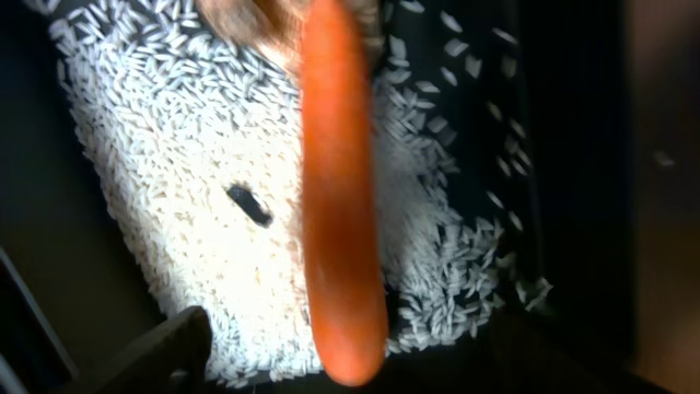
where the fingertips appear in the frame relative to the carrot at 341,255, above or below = below
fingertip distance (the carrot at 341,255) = 2 centimeters
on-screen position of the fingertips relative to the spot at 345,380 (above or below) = above
